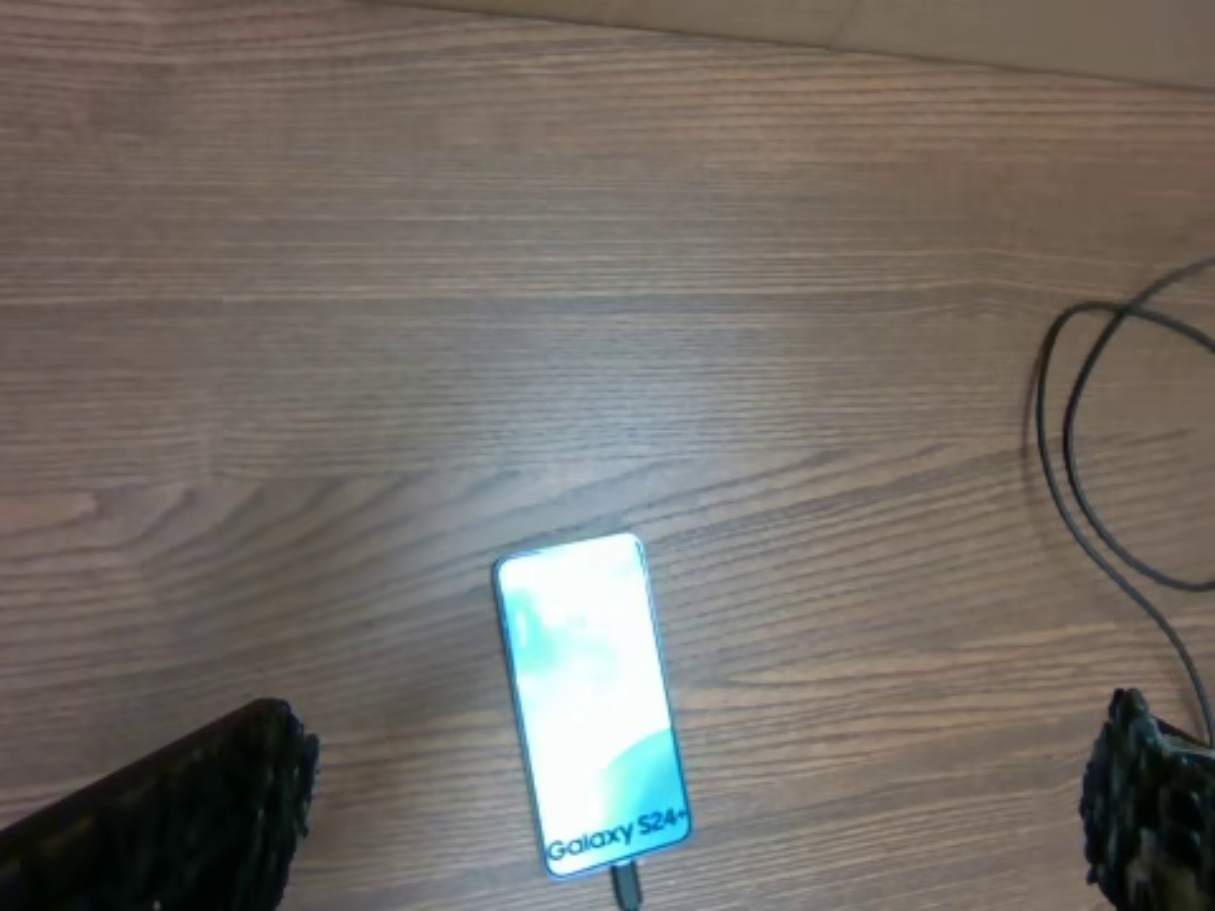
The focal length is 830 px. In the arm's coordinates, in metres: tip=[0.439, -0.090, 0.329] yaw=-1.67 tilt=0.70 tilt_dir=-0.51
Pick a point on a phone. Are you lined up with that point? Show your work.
Phone: at (570, 590)
Spot straight below the gripper: (494, 632)
Offset right in the image ≈ 0.036 m
Offset up in the image ≈ 0.021 m
Image right, in the arm's axes = (cos(yaw), sin(yaw)) = (cos(-1.67), sin(-1.67)) = (-0.099, -0.995)
Image up, in the arm's axes = (-sin(yaw), cos(yaw)) = (0.995, -0.099)
Move = offset right × image right + offset up × image up = 0.036 × (-0.099, -0.995) + 0.021 × (0.995, -0.099) = (0.017, -0.038) m
Goal = tip + move = (0.439, -0.090) + (0.017, -0.038) = (0.456, -0.128) m
Distance to move = √(0.017² + (-0.038)²) = 0.042 m
Lined up (within 0.02 m)? 0.042 ≥ 0.02, so no
